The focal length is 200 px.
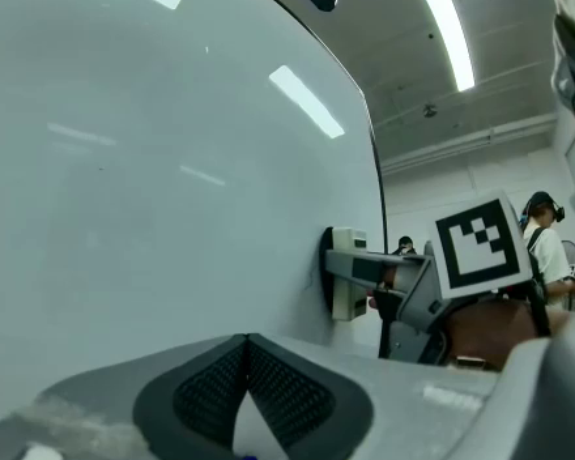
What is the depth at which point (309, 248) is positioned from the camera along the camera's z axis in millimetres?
230

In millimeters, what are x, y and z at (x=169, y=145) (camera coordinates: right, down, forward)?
(-86, -65, 124)

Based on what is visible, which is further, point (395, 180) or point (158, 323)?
point (395, 180)

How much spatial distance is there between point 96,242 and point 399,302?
24.7 centimetres

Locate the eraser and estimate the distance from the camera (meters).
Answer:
(343,299), 0.232 meters

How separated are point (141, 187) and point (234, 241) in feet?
0.272

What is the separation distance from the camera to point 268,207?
0.621 ft

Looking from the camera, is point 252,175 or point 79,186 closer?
point 79,186

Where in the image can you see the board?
(77, 154)

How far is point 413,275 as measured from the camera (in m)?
0.162

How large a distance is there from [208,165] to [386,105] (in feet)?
10.986

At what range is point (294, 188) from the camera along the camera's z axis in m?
0.222

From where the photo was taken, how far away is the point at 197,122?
14.3 cm

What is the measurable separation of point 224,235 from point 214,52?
0.647ft

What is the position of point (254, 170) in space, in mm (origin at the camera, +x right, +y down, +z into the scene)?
(-31, -58, 183)

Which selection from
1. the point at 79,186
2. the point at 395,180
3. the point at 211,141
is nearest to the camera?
the point at 79,186

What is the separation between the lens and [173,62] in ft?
0.409

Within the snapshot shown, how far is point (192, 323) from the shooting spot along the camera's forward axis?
12.5 cm

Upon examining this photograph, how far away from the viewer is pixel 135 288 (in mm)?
99
